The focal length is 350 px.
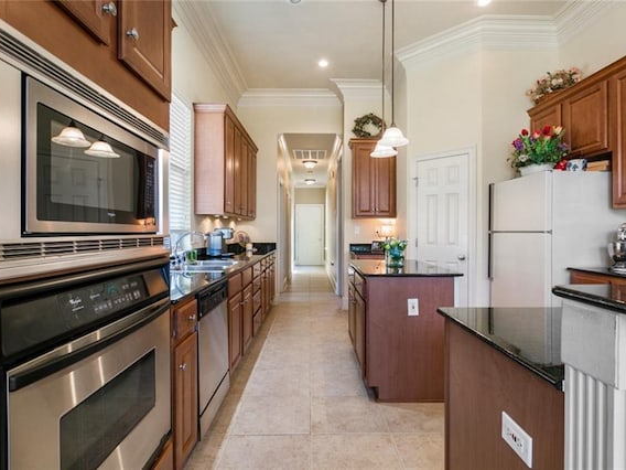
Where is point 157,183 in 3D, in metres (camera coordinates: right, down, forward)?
(-0.61, -0.20, 1.37)

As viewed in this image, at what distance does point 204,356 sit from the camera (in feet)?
6.42

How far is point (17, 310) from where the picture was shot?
0.72 meters

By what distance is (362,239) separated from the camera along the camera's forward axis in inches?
216

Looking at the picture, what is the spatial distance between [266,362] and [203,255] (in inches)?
56.9

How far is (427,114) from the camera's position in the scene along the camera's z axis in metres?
4.21

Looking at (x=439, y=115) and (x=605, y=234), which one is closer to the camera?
(x=605, y=234)

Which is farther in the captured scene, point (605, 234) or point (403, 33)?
point (403, 33)

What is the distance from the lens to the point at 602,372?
1.87 ft

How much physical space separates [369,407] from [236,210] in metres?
2.75

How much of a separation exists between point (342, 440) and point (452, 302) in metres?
1.16

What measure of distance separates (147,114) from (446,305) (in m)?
2.14

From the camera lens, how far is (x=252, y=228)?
19.0 feet

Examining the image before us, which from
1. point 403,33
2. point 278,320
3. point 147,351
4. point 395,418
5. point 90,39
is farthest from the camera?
point 278,320

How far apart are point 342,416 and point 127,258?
5.88 ft

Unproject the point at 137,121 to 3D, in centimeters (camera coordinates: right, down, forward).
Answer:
(-61, -39, 121)

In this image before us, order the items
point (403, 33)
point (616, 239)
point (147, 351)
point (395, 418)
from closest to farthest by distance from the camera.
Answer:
point (147, 351) → point (395, 418) → point (616, 239) → point (403, 33)

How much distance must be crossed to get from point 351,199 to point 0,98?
4.97 metres

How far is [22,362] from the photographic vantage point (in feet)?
2.36

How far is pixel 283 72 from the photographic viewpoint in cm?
501

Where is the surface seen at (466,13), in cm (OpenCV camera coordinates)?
(161, -231, 362)

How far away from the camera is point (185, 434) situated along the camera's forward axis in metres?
1.64

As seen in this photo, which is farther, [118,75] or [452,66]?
[452,66]
